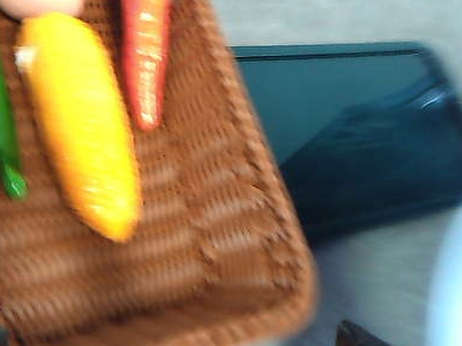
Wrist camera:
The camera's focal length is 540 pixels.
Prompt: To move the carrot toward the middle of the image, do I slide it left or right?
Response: Right

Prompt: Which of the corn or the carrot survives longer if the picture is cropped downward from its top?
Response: The corn

